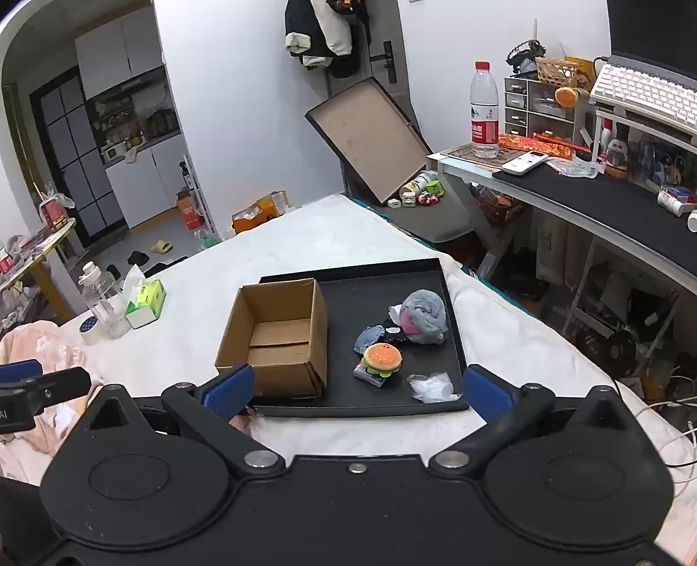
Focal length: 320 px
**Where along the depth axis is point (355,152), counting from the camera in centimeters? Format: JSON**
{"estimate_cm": 104.1}

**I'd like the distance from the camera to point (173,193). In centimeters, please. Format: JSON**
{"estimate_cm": 253.2}

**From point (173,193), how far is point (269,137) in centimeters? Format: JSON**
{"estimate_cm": 141.8}

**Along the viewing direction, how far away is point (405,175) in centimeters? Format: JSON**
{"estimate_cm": 113.4}

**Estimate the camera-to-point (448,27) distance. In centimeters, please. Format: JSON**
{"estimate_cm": 84.7}

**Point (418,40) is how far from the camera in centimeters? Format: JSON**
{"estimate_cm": 99.6}

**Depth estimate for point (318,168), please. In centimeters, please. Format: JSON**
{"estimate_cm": 197.5}

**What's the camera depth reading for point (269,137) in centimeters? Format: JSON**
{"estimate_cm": 171.4}

